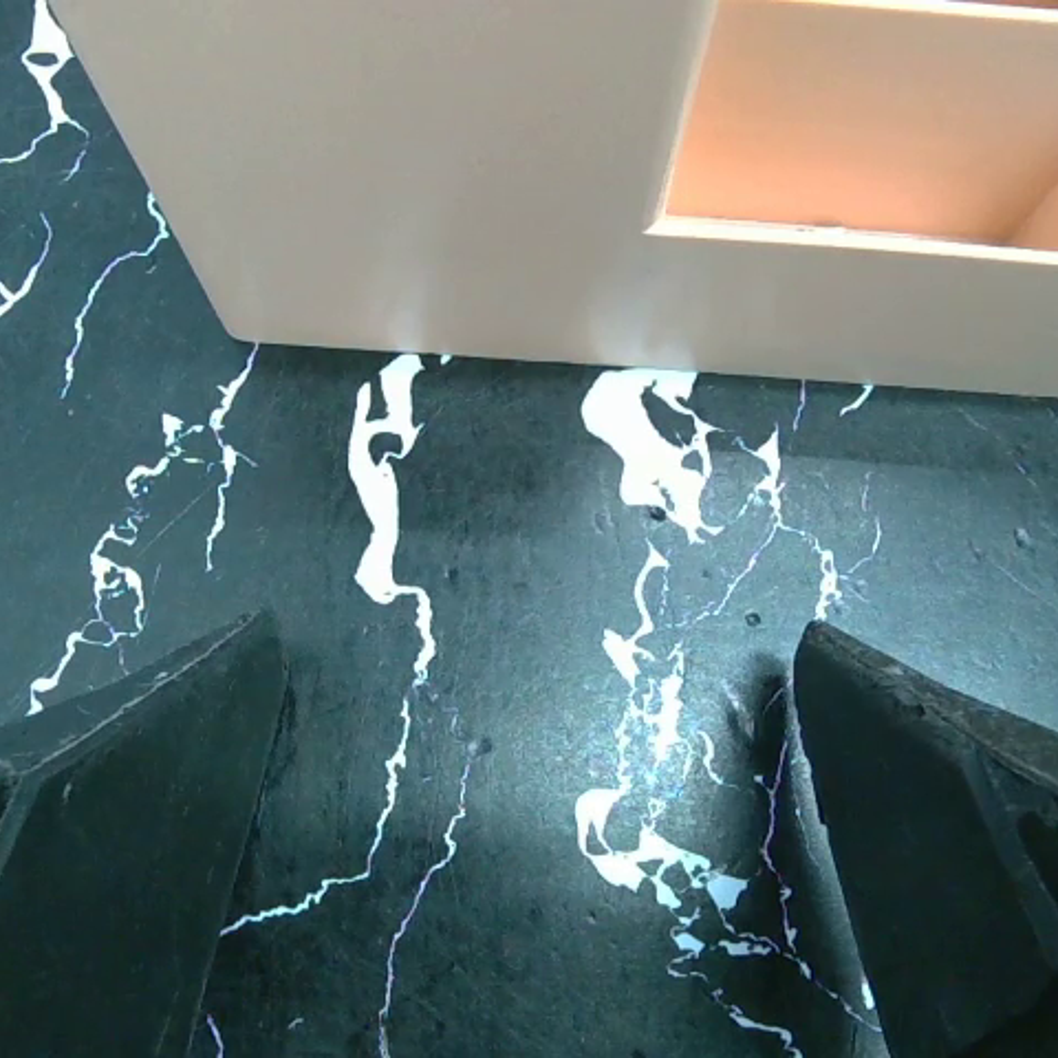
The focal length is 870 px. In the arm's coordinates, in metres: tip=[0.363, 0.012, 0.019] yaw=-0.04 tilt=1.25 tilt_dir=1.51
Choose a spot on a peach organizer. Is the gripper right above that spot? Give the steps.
Peach organizer: pixel (940, 192)
Going straight down, the gripper lands at: (530, 655)
Gap right in the picture ≈ 0.077 m
Gap up in the picture ≈ 0.085 m
Picture right, in the arm's axes = (cos(yaw), sin(yaw)) = (cos(-0.04), sin(-0.04)) = (0.999, -0.040)
Picture up, in the arm's axes = (-sin(yaw), cos(yaw)) = (0.040, 0.999)
Move = gap right × picture right + gap up × picture up = 0.077 × (0.999, -0.040) + 0.085 × (0.040, 0.999) = (0.080, 0.082) m
Goal = tip + move = (0.363, 0.012) + (0.080, 0.082) = (0.443, 0.094) m
Length of the move = √(0.080² + 0.082²) = 0.115 m
Lined up (within 0.02 m)? 0.115 ≥ 0.02, so no
